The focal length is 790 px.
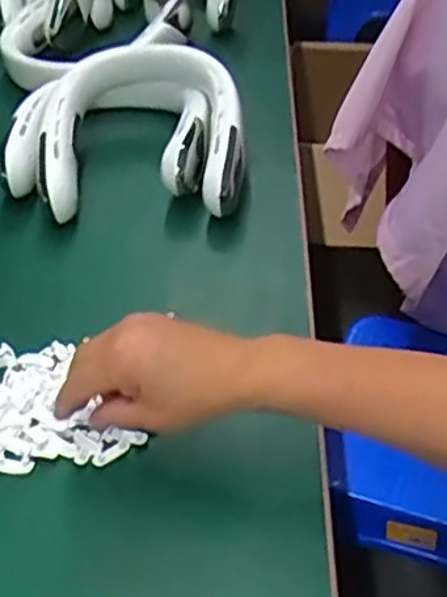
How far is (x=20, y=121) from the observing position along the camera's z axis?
78.7cm

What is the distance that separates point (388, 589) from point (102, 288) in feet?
2.688

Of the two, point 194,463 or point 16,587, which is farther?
point 194,463

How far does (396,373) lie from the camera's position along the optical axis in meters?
0.468

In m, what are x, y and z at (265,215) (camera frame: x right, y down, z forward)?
(0.040, -0.076, 0.740)

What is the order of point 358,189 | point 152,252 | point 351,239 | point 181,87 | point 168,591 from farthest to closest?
1. point 351,239
2. point 358,189
3. point 181,87
4. point 152,252
5. point 168,591

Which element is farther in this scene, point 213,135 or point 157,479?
point 213,135

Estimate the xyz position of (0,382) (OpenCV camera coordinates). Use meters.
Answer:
(-0.166, 0.063, 0.607)

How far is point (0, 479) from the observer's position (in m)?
0.550

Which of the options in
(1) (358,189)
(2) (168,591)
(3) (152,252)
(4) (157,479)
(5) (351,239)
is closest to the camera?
(2) (168,591)

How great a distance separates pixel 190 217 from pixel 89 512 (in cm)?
30.8

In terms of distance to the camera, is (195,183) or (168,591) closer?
(168,591)

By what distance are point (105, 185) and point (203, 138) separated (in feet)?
0.337

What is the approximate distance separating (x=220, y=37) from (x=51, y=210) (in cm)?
40.5

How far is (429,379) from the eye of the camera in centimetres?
46.3

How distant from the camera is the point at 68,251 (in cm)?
72.1

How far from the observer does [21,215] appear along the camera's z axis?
75.1cm

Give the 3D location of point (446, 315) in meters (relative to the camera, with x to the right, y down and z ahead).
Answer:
(0.282, 0.022, 0.984)

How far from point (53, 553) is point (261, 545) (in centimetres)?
13.3

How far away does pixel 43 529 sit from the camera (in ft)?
1.711

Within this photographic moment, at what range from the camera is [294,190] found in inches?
30.31

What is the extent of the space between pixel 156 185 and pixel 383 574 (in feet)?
2.629

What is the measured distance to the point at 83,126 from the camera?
83.1 centimetres
